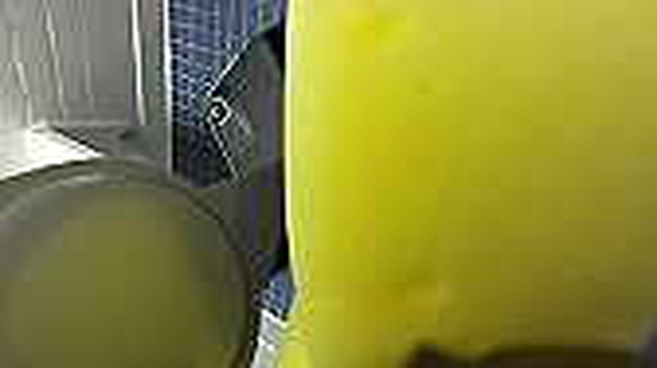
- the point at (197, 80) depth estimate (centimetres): 109.1
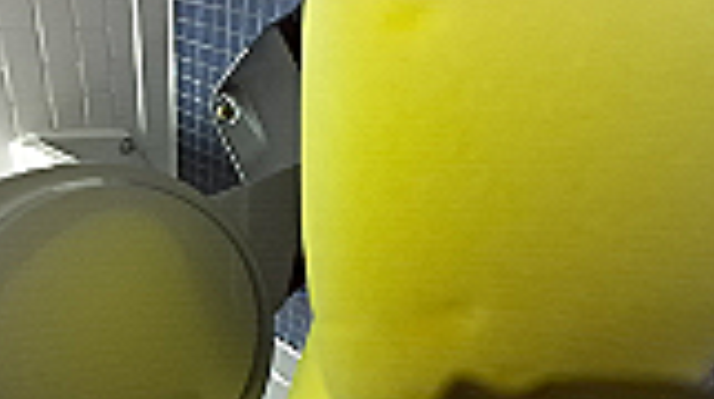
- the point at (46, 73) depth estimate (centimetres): 87.1
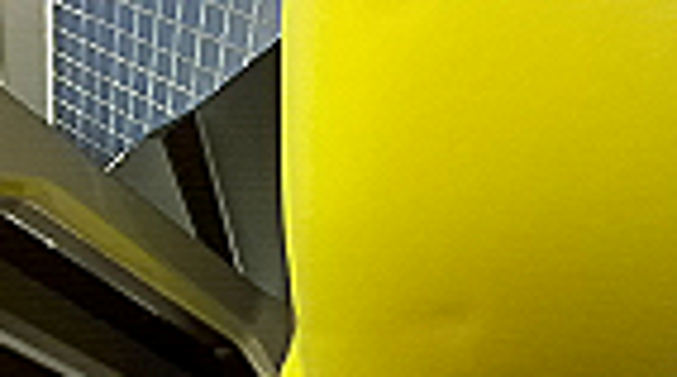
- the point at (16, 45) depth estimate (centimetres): 79.7
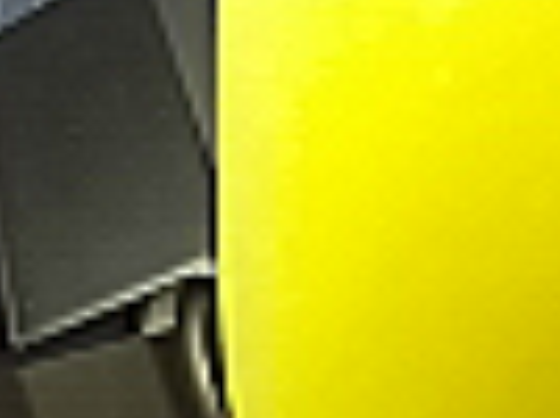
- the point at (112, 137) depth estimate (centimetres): 48.3
